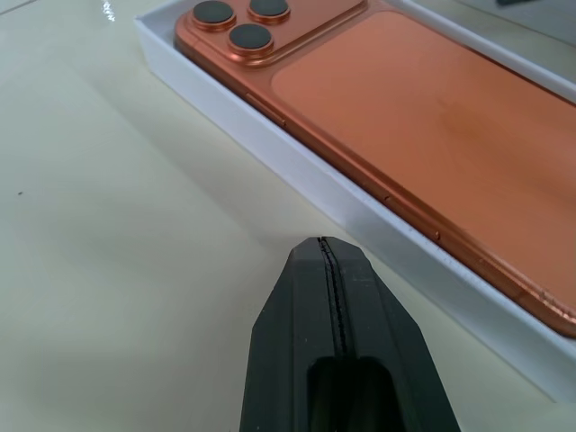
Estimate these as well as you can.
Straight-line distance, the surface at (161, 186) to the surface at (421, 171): 7.9 centimetres.
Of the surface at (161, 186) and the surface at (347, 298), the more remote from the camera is the surface at (161, 186).
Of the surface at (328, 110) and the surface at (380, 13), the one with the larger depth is the surface at (380, 13).
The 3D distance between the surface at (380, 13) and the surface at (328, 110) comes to 6.1 centimetres.
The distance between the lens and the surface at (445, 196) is 9.5 centimetres.
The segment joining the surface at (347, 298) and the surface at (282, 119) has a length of 6.3 centimetres.
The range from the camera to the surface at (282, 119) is 10.9 centimetres.
